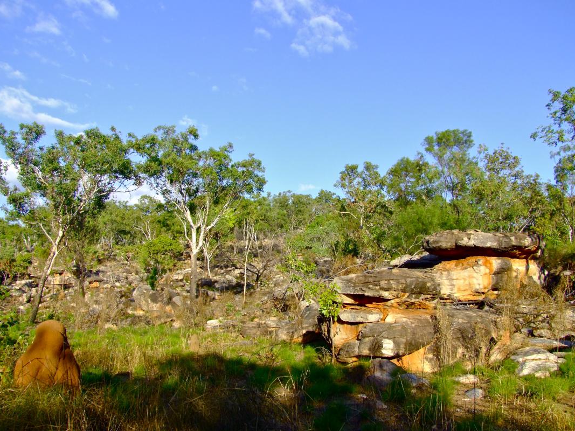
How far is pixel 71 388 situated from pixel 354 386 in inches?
158

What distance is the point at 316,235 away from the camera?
20.7 m

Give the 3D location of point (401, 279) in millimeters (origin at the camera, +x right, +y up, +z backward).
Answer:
(2630, -1470, -7961)

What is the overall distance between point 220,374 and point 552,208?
66.7 feet

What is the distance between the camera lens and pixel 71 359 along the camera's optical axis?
15.6 ft

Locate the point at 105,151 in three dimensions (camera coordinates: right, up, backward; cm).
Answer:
(-818, 290, -1584)

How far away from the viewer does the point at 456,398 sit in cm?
499

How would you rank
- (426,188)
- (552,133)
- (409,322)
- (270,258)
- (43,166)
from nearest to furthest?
(409,322)
(552,133)
(43,166)
(270,258)
(426,188)

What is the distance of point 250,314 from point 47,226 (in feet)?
49.9

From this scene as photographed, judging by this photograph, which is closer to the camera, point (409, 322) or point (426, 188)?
point (409, 322)

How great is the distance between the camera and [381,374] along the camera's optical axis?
19.2 feet

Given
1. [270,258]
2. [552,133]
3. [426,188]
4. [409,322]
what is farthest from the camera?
[426,188]

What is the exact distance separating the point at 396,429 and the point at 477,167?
21438 millimetres

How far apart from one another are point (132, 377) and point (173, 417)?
2401 millimetres

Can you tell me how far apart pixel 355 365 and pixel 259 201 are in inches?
751

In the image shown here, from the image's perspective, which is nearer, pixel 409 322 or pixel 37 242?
pixel 409 322

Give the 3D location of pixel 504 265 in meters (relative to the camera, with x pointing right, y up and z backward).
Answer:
(5.35, -1.23, -8.50)

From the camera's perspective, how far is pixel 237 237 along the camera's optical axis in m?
30.0

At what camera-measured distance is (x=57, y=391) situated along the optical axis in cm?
394

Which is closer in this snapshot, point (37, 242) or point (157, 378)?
point (157, 378)

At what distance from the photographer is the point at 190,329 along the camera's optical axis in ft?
38.7

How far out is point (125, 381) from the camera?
5.40 m

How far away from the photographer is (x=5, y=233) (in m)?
37.0
